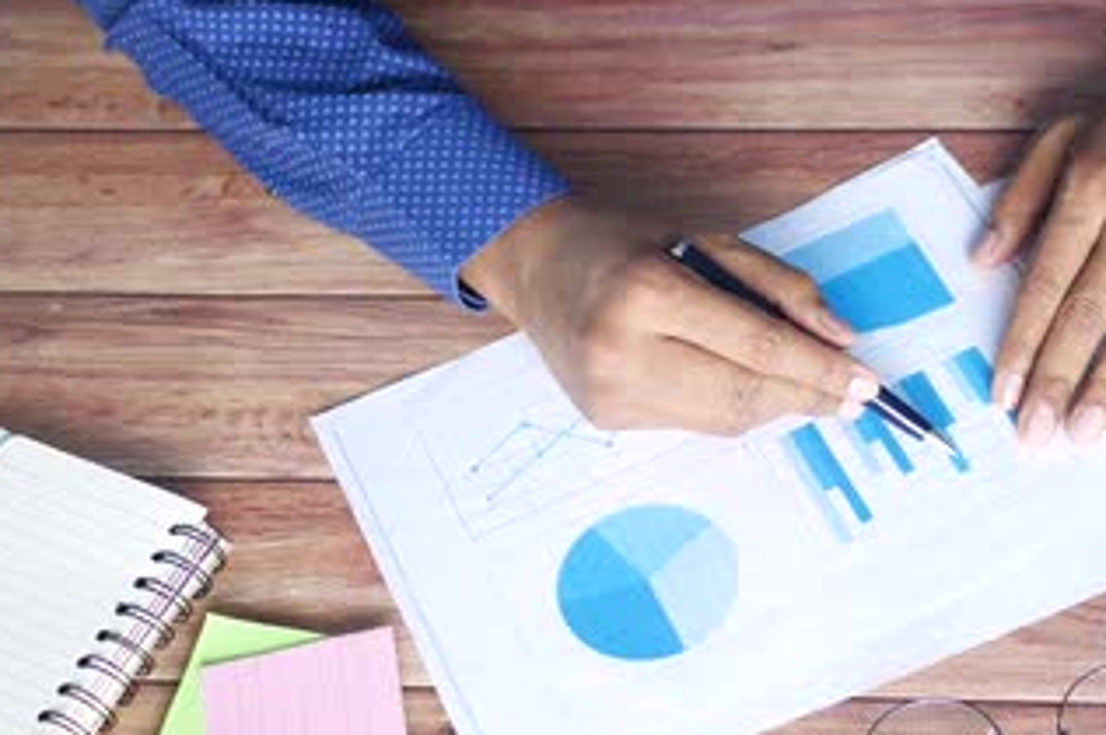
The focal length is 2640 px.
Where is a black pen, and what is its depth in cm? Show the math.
Position in the image: (768, 306)
Edge pixels: (677, 243), (957, 456)
Apparent span = √((957 − 677)² + (456 − 243)²) = 352 px
Real span ≈ 13.3 cm
Depth = focal length × real span ÷ apparent span = 2640 × 13.3 ÷ 352 = 99.8 cm
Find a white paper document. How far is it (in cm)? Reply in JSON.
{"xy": [750, 530], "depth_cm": 98.4}
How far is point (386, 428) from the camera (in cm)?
103.0
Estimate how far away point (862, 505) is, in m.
0.99
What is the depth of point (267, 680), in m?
0.97
